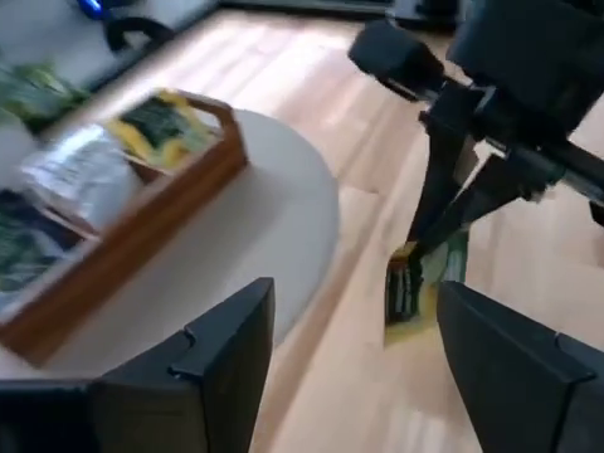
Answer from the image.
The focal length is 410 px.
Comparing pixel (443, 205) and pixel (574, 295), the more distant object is pixel (574, 295).
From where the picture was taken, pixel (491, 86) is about 0.19 m away.
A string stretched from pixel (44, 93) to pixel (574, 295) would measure 0.46 m.
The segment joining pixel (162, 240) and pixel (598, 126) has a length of 0.43 m.
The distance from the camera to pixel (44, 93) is 0.37 m.
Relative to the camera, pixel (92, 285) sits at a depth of 0.30 m.
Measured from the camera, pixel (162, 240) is 0.34 m away.
